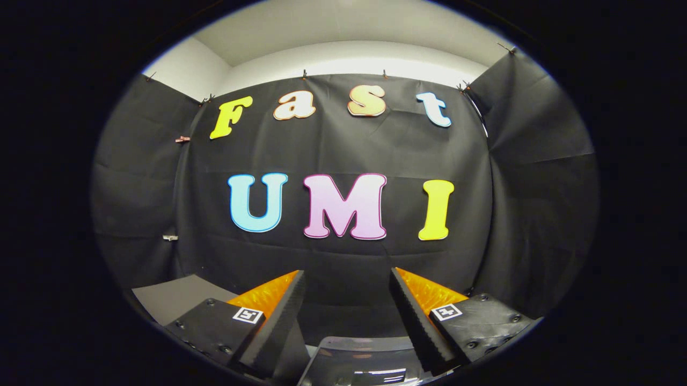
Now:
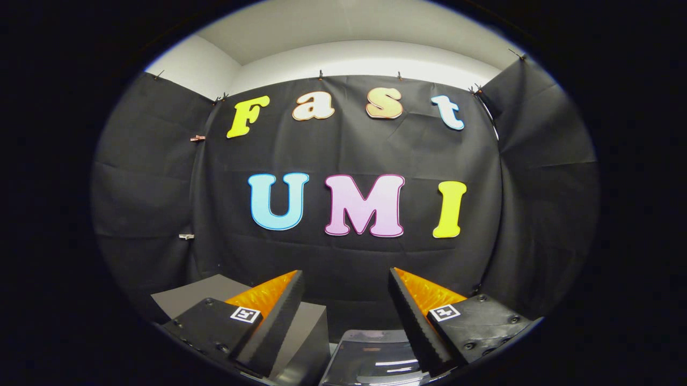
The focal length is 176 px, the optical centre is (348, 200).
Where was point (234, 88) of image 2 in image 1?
[221, 89]
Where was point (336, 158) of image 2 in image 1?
[316, 158]
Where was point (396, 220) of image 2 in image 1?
[378, 221]
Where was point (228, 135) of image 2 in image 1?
[211, 136]
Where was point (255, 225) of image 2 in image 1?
[234, 227]
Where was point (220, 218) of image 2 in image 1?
[202, 220]
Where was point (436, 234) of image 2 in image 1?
[421, 236]
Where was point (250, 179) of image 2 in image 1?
[230, 180]
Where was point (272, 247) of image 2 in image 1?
[252, 250]
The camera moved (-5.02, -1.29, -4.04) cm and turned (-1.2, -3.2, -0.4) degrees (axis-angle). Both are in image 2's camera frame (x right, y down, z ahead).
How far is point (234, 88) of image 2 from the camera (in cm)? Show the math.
In image 1: (221, 89)
Lens distortion: too large to triangulate
Estimated depth ~ 102.3 cm
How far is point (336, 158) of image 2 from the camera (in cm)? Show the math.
In image 1: (316, 158)
Lens distortion: too large to triangulate
Estimated depth ~ 86.9 cm
